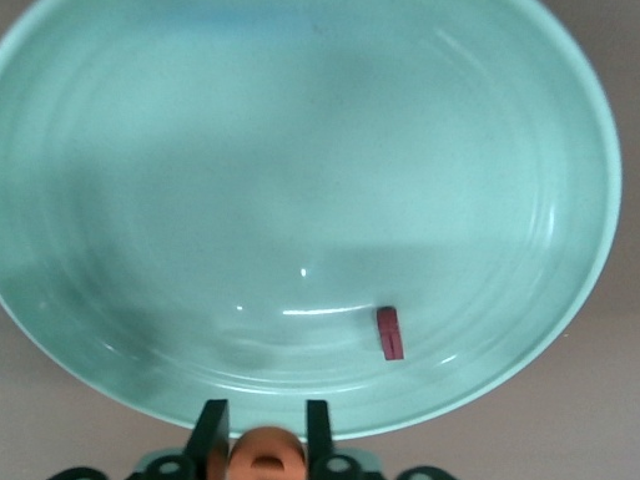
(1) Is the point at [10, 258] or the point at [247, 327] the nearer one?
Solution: the point at [10, 258]
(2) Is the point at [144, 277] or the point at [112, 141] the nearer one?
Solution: the point at [112, 141]
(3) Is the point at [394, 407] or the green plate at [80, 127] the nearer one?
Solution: the green plate at [80, 127]
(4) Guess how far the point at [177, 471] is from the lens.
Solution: 11.3 centimetres
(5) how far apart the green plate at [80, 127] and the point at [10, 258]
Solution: 5.0 centimetres
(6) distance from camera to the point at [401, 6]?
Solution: 12.1 centimetres
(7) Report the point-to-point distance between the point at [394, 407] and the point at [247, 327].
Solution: 7.2 centimetres
